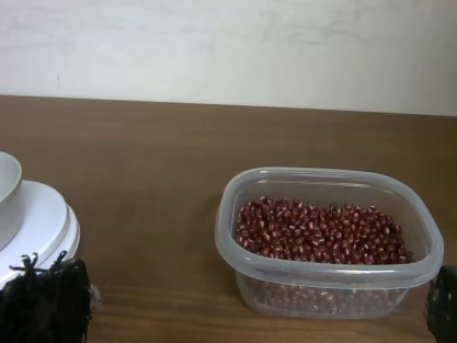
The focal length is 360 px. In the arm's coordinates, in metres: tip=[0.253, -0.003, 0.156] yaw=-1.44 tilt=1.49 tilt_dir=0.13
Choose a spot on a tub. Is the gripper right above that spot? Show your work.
Tub: at (328, 271)
Where the gripper would land: below the image
Offset right in the image: about 0.042 m
Offset up in the image: about 0.090 m
Image right, in the arm's axes = (cos(yaw), sin(yaw)) = (cos(-1.44), sin(-1.44)) = (0.130, -0.991)
Image up, in the arm's axes = (-sin(yaw), cos(yaw)) = (0.991, 0.130)
Move = offset right * image right + offset up * image up = 0.042 * (0.130, -0.991) + 0.090 * (0.991, 0.130) = (0.095, -0.030) m
New position = tip + move = (0.253, -0.003) + (0.095, -0.030) = (0.348, -0.033) m
Length of the move = sqrt(0.095^2 + (-0.030)^2) = 0.100 m
Lined up (within 0.02 m)? 0.100 >= 0.02, so no
